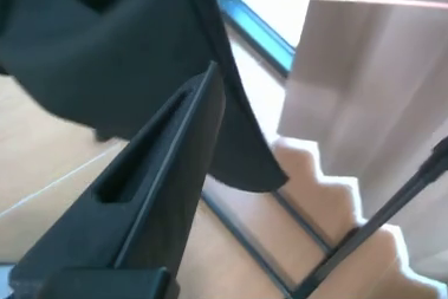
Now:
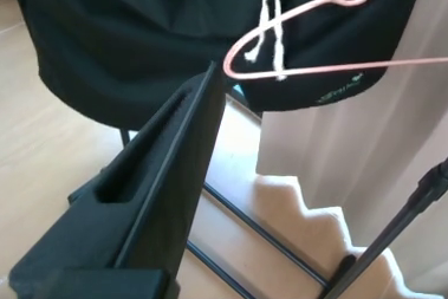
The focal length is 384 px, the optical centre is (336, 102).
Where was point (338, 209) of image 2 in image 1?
[354, 180]
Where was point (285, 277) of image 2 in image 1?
[292, 238]
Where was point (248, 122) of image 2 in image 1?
[272, 79]
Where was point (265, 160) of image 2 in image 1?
[287, 121]
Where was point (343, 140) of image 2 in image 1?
[365, 108]
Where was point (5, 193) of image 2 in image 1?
[40, 120]
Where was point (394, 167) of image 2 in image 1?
[414, 142]
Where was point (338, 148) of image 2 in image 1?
[359, 116]
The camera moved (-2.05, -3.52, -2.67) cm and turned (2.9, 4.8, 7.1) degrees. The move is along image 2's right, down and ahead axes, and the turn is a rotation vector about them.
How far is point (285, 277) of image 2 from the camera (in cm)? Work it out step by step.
Match in image 1: (292, 238)
Lens distortion: small
Without the rotation = (292, 238) rotated by (-2.9, -4.8, -7.1) degrees = (277, 269)
Disparity in x = 277 - 285 = -8 px, too small to triangulate
Depth by eye ≈ 112.4 cm
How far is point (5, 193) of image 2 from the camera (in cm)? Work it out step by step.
Match in image 1: (40, 120)
Lens distortion: too large to triangulate
Depth by eye ≈ 106.8 cm
